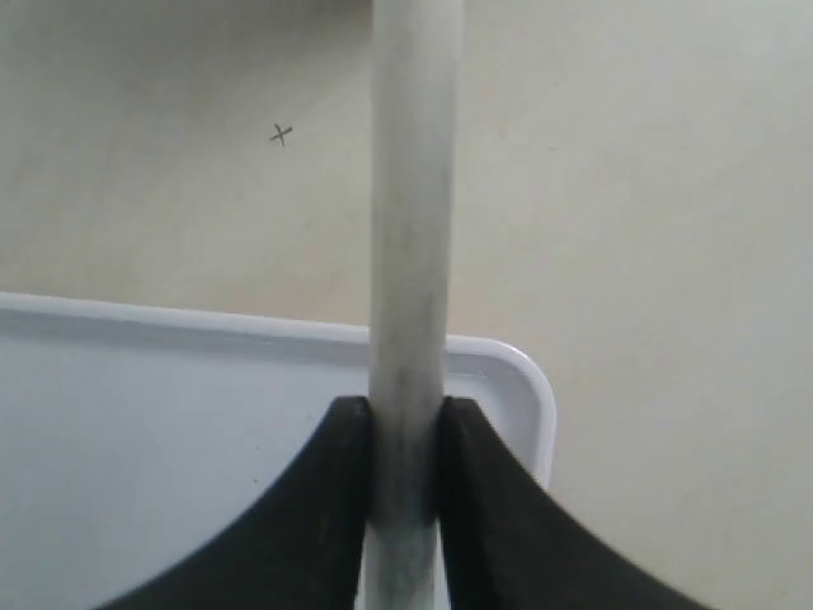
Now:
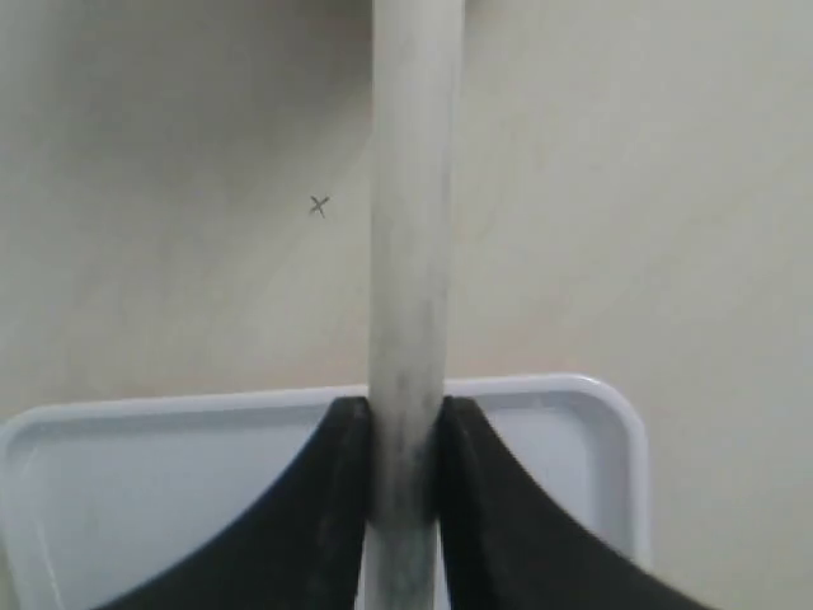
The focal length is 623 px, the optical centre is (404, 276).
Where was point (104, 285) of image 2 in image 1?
[44, 174]
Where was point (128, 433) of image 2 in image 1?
[33, 335]
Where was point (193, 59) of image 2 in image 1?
out of view
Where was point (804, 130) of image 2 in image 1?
[724, 147]
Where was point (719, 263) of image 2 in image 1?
[639, 254]
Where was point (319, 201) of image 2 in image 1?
[282, 130]
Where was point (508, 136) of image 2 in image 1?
[469, 103]
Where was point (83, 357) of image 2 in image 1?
[2, 245]
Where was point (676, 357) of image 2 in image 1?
[591, 337]
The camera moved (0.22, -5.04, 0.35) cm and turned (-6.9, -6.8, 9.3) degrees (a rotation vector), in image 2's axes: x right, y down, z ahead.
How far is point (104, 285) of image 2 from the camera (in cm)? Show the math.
Same point in image 1: (44, 174)
Lens distortion: small
Corrected for the turn = (44, 174) rotated by (6.9, 6.8, -9.3) degrees = (113, 156)
Parallax in y = 156 − 285 = -129 px
Pixels from centre = 156 − 276 = -120 px
Depth = (focal length × move down − pixels from centre × move ahead) / parallax = (623 × (-5.04) − (-120) × 0.35) / (-129) = (-3139.92 − (-42)) / (-129) = -3097.92 / (-129) = 24.0 cm
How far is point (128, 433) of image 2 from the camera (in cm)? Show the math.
Same point in image 1: (33, 335)
Lens distortion: small
Corrected for the turn = (33, 335) rotated by (6.9, 6.8, -9.3) degrees = (137, 308)
Parallax in y = 308 − 433 = -125 px
Pixels from centre = 308 − 276 = 32 px
Depth = (focal length × move down − pixels from centre × move ahead) / parallax = (623 × (-5.04) − 32 × 0.35) / (-125) = (-3139.92 − 11.2) / (-125) = -3151.12 / (-125) = 25.2 cm
